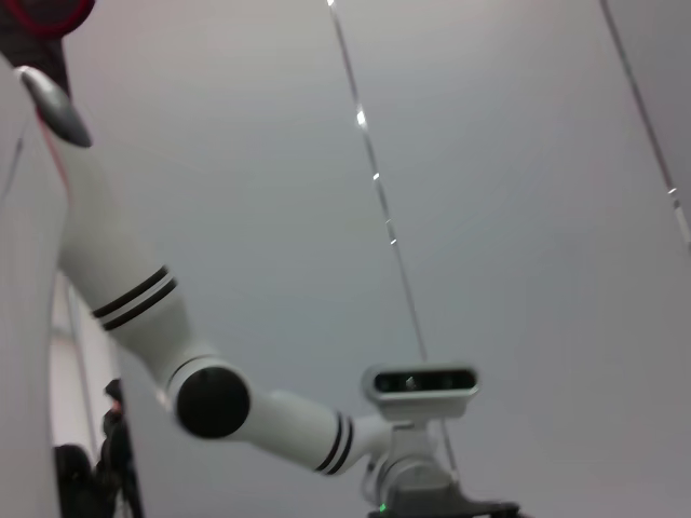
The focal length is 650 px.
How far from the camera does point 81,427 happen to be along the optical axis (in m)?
2.863

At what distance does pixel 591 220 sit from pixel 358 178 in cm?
32.7

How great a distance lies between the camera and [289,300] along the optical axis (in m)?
0.875

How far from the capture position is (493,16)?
973mm

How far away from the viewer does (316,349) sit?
0.863m

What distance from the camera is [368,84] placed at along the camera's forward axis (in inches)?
37.18

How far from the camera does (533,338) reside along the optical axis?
2.880 feet

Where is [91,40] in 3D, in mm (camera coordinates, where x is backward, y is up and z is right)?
(-942, 315, -373)

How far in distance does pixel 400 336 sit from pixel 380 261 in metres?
0.105

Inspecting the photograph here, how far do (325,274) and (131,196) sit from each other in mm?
285

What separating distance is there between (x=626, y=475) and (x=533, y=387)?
0.157 metres

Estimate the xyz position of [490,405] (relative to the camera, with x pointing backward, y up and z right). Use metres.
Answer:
(-0.859, -0.190, 0.181)

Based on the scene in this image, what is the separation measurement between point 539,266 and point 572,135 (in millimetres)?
199

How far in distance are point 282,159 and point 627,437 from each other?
59.1 centimetres

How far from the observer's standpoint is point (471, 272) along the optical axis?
89.3cm

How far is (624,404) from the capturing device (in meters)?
0.865

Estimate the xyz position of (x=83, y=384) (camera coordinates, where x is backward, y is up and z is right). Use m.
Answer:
(-2.913, -0.549, -1.188)

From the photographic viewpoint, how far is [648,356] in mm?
878
